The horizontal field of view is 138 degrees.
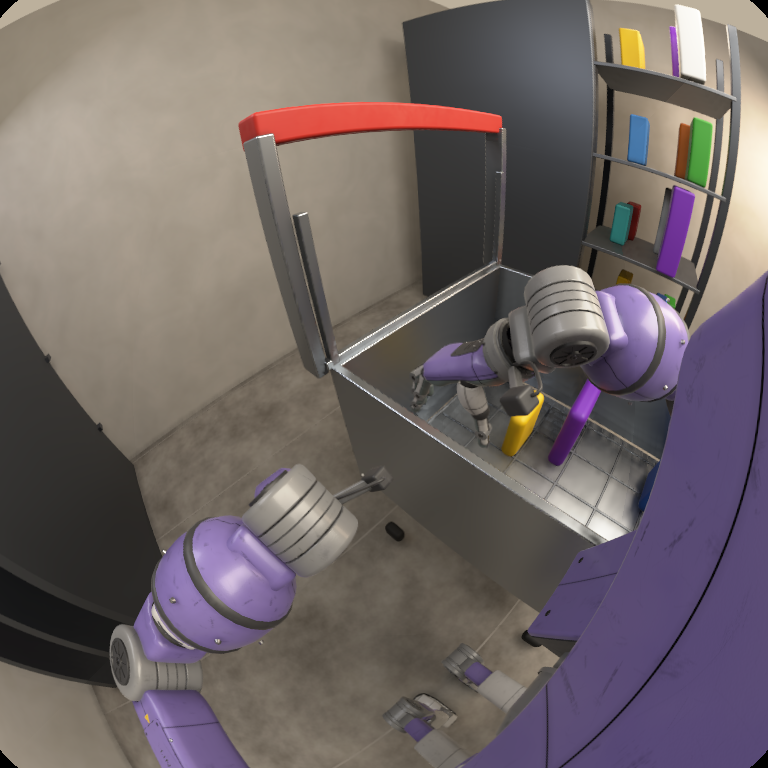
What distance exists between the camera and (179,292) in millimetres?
1559

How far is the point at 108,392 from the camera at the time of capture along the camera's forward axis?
143.8cm

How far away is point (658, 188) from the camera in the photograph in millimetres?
1506

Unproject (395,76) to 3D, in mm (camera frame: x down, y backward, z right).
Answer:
(-2402, -1676, 90)

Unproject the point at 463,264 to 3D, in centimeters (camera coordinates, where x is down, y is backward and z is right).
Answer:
(-88.4, -220.6, 58.8)

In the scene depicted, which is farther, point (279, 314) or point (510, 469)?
point (279, 314)

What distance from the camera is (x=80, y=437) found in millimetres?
1088

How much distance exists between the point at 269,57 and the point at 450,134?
1.265 metres

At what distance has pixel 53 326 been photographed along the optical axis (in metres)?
1.035

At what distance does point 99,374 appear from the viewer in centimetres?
135.6

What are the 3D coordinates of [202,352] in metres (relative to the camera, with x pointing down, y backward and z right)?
(-0.205, -1.843, -1.179)

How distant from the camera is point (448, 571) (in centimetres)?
115.2

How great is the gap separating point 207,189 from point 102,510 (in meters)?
1.723

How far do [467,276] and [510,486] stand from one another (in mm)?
645

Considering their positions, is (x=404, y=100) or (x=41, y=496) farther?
(x=404, y=100)

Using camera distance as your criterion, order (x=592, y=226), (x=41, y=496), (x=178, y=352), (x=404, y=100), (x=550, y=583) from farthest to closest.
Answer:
(x=592, y=226), (x=404, y=100), (x=178, y=352), (x=41, y=496), (x=550, y=583)

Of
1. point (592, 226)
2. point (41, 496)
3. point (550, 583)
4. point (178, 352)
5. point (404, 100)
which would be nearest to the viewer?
point (550, 583)

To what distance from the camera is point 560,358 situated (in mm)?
232

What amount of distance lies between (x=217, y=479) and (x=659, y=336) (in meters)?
1.896

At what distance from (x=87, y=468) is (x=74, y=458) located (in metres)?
0.101

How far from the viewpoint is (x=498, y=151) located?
719 mm

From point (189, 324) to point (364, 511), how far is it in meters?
1.492

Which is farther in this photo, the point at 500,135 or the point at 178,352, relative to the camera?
the point at 178,352
